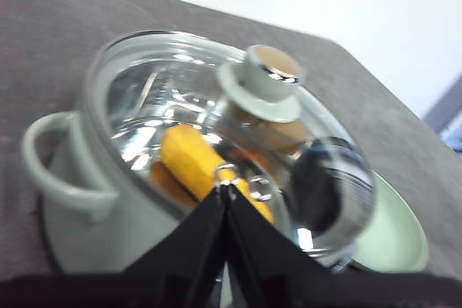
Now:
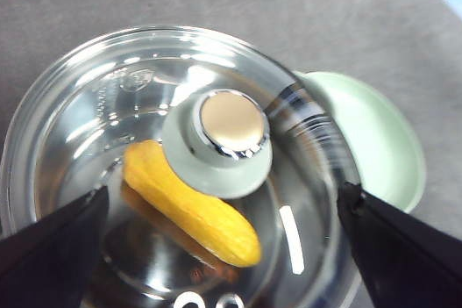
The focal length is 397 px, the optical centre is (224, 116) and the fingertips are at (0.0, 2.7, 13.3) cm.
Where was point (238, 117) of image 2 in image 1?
[282, 62]
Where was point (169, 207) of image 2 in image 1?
[196, 174]
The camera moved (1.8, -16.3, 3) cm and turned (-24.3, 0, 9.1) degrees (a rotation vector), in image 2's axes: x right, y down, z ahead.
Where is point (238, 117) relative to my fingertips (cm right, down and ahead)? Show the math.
In image 1: (282, 62)
Lens distortion: small
With the camera's turn undone = (282, 62) rotated by (24.3, 0, -9.1) degrees = (266, -143)
Disparity in y = -143 - 117 = -260 px
Pixels from centre = -143 - 116 = -259 px
Depth = (focal length * move down - pixels from centre * move ahead) / disparity = (397 * (-16.3) - (-259) * 3) / (-260) = (-6471.1 - (-777)) / (-260) = -5694.1 / (-260) = 21.9 cm
Right of the camera = (x - centre x) * depth / focal length = (238 - 224) * 21.9 / 397 = 0.8 cm
Down from the camera = (y - centre y) * depth / focal length = (117 - 116) * 21.9 / 397 = 0.1 cm
Offset = (right, down, depth) - fingertips = (0.8, 0.1, 21.9) - (0.0, 2.7, 13.3) = (0.8, -2.6, 8.6) cm
Between the fingers? no
